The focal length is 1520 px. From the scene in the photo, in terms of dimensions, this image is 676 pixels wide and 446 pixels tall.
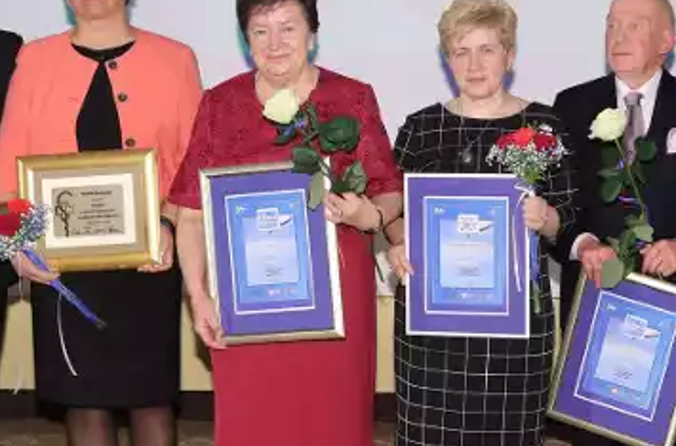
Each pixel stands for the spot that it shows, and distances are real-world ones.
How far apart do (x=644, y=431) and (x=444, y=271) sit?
2.37ft

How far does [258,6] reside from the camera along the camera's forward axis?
149 inches

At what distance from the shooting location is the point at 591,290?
13.3 feet

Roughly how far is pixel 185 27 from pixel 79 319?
245 centimetres

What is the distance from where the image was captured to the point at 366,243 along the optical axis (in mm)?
3976

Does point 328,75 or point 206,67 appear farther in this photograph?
point 206,67

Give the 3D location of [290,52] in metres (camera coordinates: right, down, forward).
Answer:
(-0.12, -0.43, 3.80)

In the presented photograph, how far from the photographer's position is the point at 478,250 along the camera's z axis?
12.5 ft

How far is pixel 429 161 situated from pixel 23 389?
3337 millimetres

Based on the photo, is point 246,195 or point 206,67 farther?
point 206,67

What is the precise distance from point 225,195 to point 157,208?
336 mm

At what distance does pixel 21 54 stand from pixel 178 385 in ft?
3.39

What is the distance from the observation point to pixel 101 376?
4223 mm

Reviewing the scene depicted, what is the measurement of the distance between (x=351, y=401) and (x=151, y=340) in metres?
0.64

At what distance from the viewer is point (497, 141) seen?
379cm

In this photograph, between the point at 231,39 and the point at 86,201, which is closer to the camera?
the point at 86,201

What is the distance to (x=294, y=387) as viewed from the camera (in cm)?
391

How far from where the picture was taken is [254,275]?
3.83 metres

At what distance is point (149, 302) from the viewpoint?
4.22 meters

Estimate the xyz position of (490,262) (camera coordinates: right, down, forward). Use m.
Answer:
(0.39, 0.10, 3.83)

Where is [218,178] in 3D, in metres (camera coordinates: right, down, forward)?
(-0.30, -0.11, 3.82)
